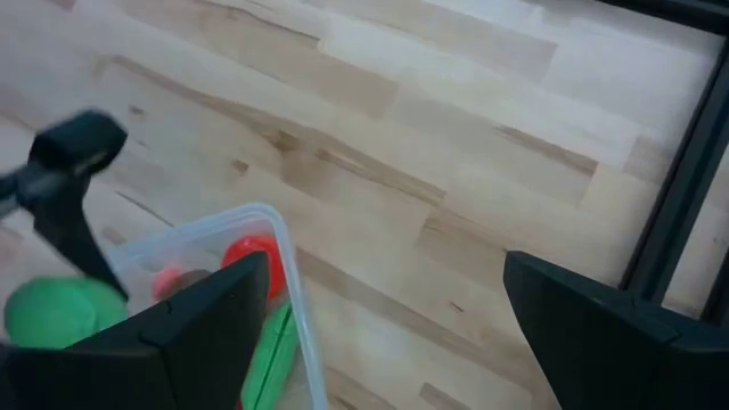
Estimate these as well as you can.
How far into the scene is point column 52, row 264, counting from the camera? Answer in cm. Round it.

Around 37 centimeters

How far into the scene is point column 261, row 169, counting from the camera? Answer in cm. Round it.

Around 35 centimeters

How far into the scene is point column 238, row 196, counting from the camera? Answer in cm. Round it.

Around 35 centimeters

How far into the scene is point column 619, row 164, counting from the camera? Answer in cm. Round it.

Around 30 centimeters

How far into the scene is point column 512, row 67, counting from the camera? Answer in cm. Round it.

Around 33 centimeters

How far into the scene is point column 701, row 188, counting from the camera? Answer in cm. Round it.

Around 27 centimeters

